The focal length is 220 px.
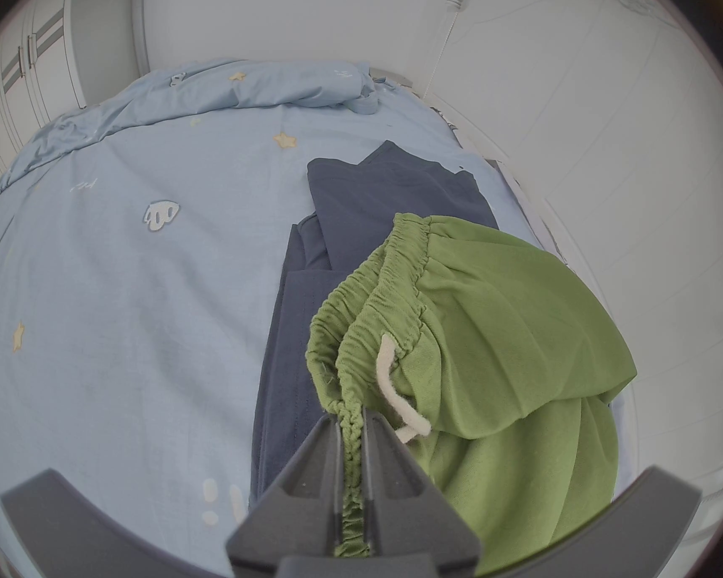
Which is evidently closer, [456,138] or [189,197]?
[189,197]

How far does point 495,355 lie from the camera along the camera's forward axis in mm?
111

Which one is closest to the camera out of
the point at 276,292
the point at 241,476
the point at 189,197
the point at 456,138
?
the point at 241,476

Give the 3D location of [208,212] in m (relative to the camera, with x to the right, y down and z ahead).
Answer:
(-0.146, -0.076, 0.176)

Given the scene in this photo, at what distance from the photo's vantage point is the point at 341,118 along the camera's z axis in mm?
354

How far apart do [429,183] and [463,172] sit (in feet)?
0.325

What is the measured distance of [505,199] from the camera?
328 mm

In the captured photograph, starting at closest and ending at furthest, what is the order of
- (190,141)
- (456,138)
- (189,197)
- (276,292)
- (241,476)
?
1. (241,476)
2. (276,292)
3. (189,197)
4. (190,141)
5. (456,138)

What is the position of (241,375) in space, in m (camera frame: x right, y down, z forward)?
(-0.077, 0.055, 0.121)

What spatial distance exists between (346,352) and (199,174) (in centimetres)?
27.0

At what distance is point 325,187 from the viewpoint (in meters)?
0.210

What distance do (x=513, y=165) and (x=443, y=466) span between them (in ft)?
1.752

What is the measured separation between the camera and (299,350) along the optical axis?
0.425 ft

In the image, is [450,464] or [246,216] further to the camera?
[246,216]

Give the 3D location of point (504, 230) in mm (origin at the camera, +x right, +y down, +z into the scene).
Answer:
(202, -83, 274)

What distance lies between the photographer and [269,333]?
13.5cm

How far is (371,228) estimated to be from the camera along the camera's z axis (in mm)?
191

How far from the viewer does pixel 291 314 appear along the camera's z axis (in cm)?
14.2

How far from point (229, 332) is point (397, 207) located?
0.622 ft

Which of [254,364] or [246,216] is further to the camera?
[246,216]

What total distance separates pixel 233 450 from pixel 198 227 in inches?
7.32

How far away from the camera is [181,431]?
0.091 meters

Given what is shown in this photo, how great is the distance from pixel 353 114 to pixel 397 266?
1.398 feet
